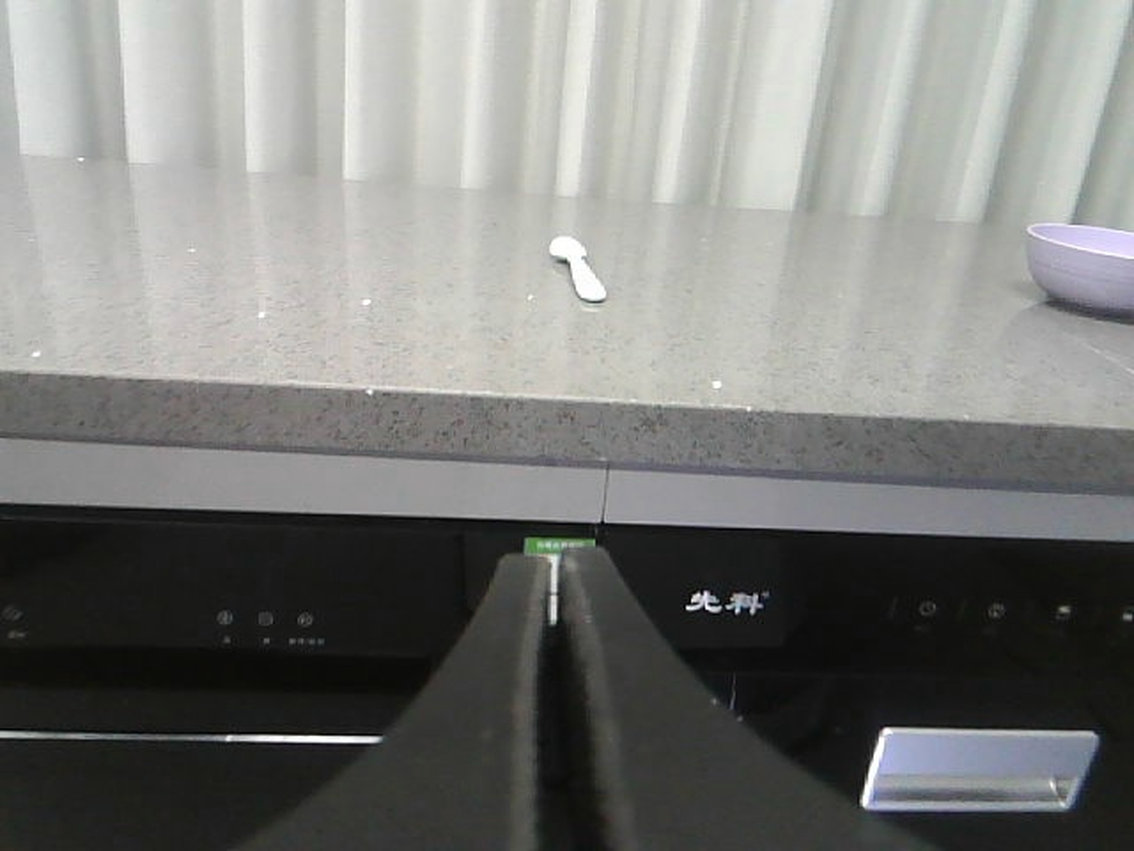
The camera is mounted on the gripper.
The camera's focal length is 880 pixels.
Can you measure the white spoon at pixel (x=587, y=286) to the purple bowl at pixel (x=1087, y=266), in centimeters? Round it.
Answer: 40 centimeters
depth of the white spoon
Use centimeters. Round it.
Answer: 69 centimeters
